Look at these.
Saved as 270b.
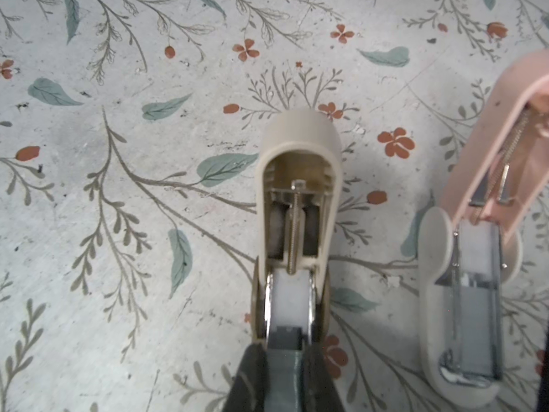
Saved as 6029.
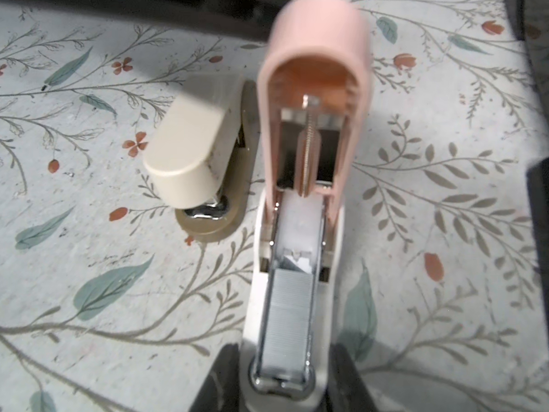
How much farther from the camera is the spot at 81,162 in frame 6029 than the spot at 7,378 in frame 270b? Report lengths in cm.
2.7
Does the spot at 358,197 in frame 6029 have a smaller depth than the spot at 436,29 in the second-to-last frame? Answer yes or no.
yes
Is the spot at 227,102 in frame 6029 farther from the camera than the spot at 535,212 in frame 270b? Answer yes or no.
no
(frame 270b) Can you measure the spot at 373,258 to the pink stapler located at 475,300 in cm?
3.9
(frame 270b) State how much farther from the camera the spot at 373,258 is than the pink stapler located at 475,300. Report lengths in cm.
2.3
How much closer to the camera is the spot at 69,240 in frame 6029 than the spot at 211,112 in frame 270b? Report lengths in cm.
2.1
